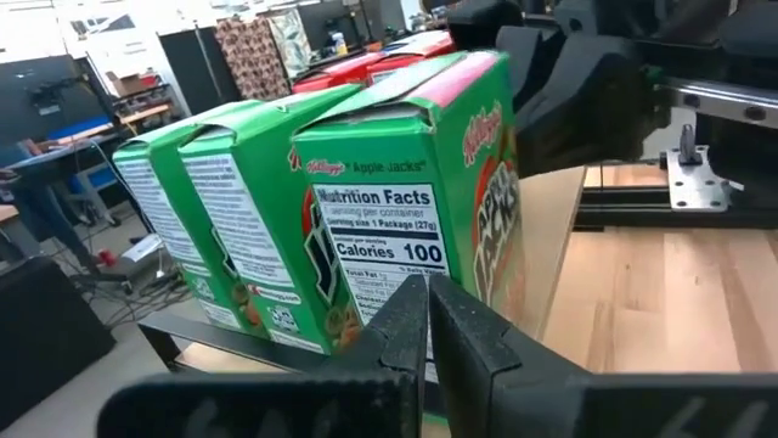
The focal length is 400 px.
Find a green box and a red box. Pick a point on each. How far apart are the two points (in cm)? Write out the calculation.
Green box: pixel (241, 162), depth: about 13.1 cm
Red box: pixel (347, 72), depth: about 27.5 cm
Gap in the image plane: about 8.7 cm
Depth gap = 27.5 - 13.1 = 14.4 cm
Total distance = sqrt(gap in the image plane^2 + depth gap^2) = sqrt(8.7^2 + 14.4^2) = 16.8 cm
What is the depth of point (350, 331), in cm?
17.2
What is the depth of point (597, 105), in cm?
16.5
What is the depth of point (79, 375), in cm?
195.0
